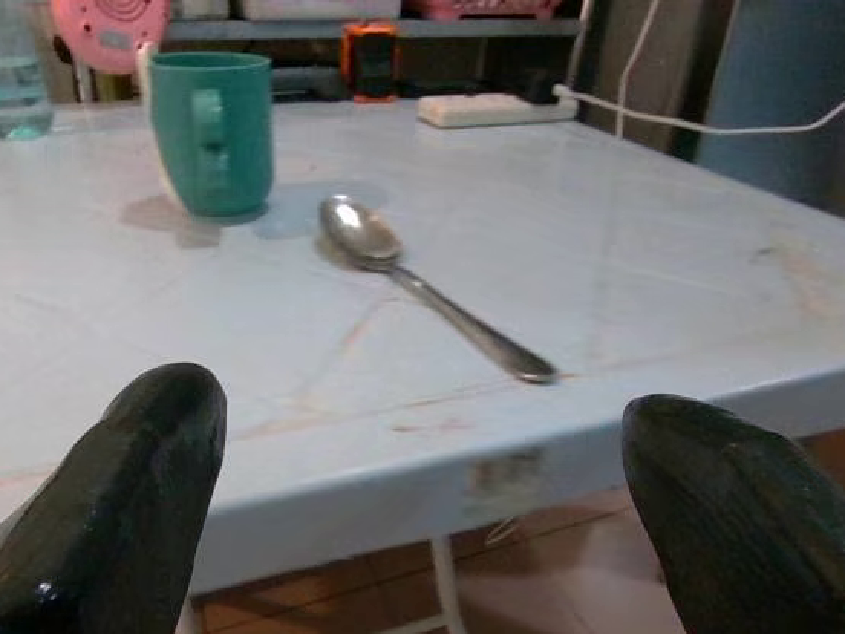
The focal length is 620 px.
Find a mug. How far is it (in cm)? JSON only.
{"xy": [207, 129], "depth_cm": 35.1}
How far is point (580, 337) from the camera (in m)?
0.298
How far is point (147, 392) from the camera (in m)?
0.086
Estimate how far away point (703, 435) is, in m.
0.079
